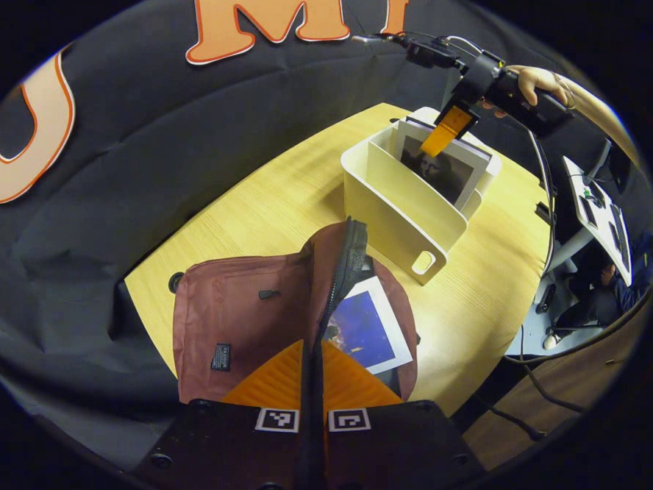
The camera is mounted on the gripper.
<question>Find the depth of the spot at (314, 84). Use millimeters. Leave out the unit.</question>
<answer>468</answer>
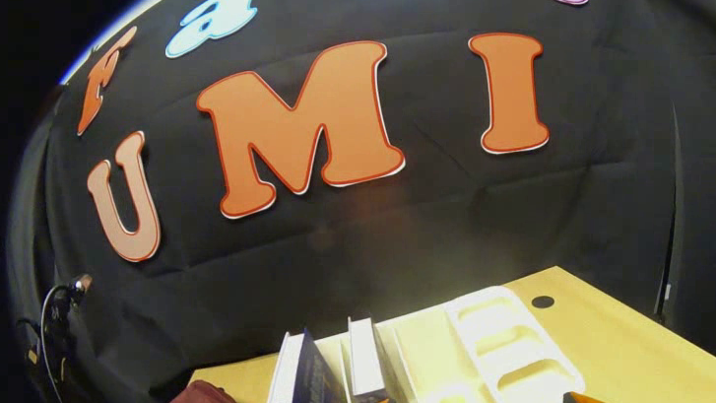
<question>Find the depth of the spot at (213, 323). Use millimeters. Leave out the unit.</question>
<answer>679</answer>
